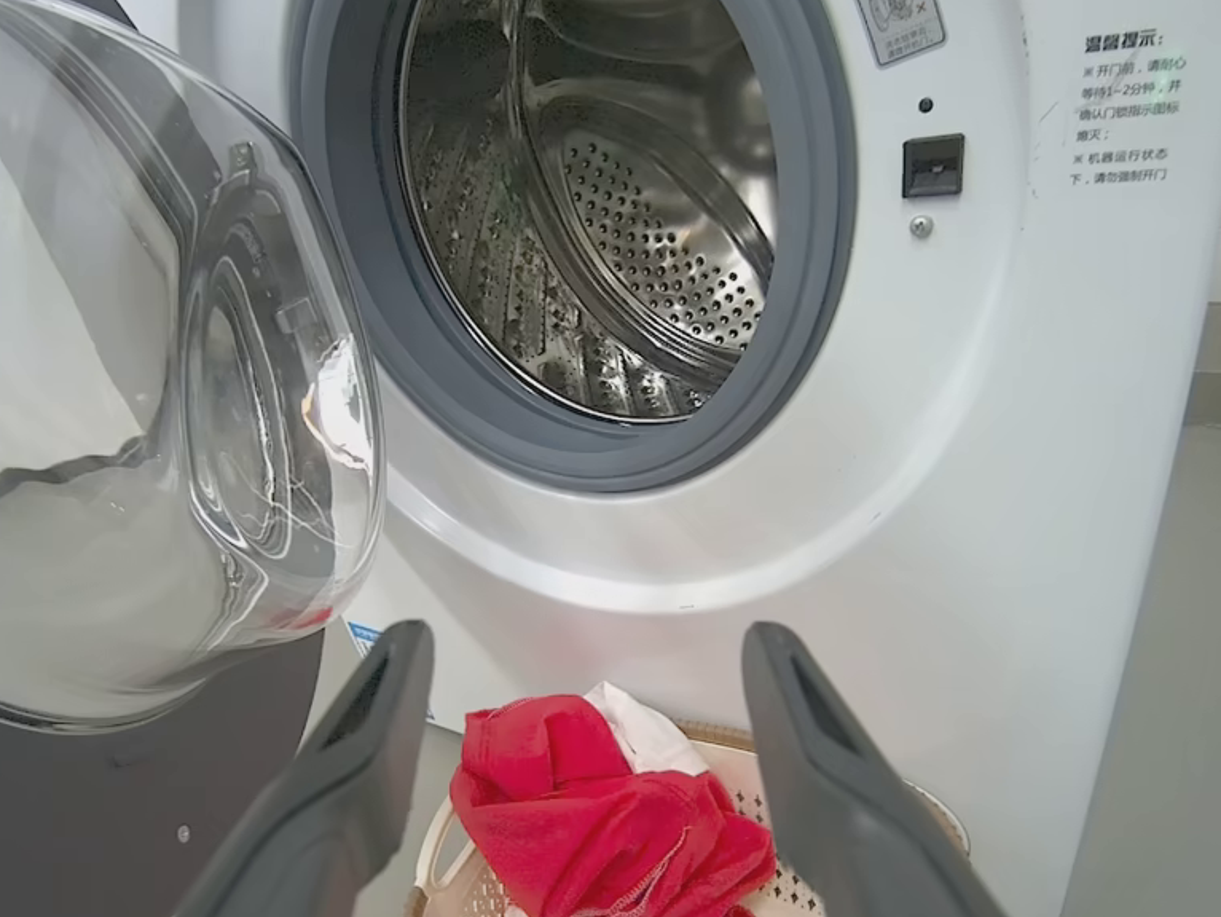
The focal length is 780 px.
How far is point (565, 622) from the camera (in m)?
0.542
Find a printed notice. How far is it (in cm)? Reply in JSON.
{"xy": [1126, 101], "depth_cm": 24.2}
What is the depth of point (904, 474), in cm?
35.6
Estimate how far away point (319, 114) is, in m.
0.438
